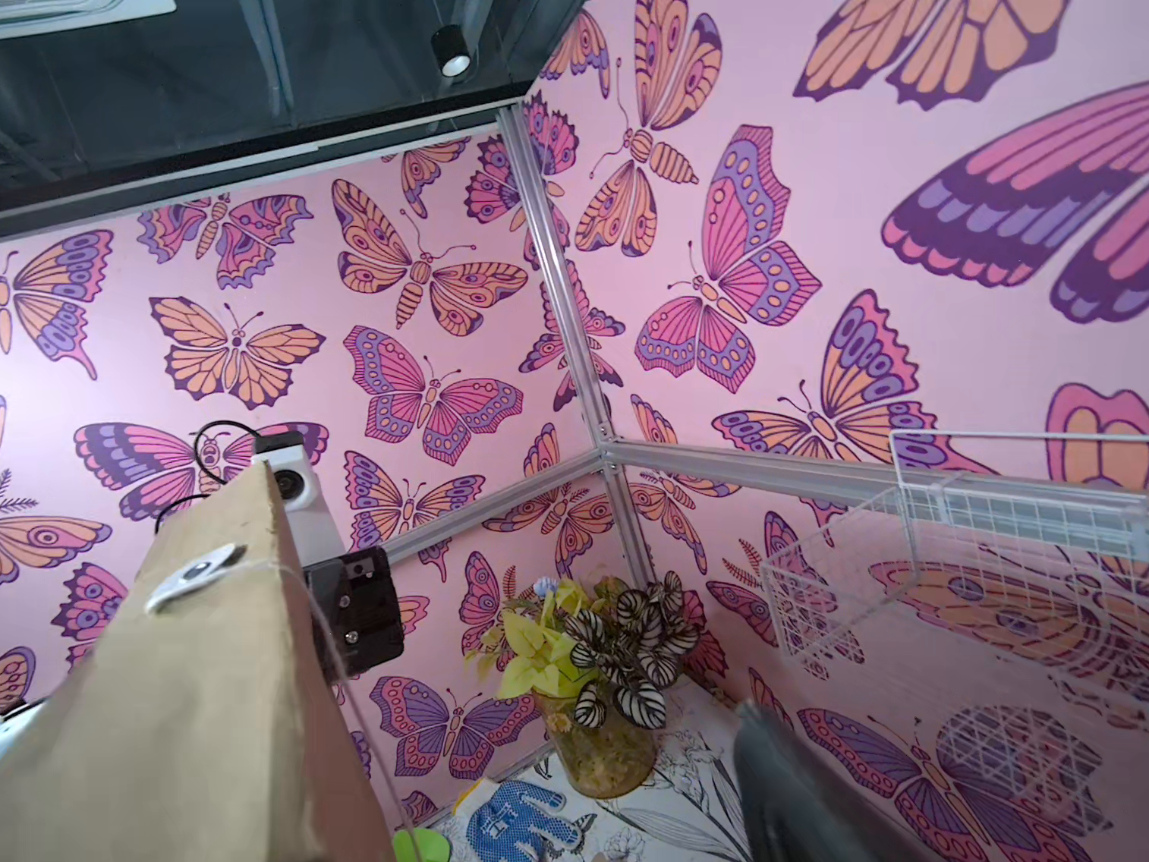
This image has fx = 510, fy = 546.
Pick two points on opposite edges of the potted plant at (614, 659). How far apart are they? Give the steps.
True size ≈ 24.8 cm
Edge pixels: (545, 717), (682, 604)
Apparent size = sqrt((682 - 545)^2 + (717 - 604)^2) = 178 px
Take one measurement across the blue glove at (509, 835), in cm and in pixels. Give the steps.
True size ≈ 13.5 cm
Edge pixels: (479, 856), (564, 800)
Apparent size = sqrt((564 - 479)^2 + (856 - 800)^2) = 102 px
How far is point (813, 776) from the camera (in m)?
0.077
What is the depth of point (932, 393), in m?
0.402
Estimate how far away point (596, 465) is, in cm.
89.4
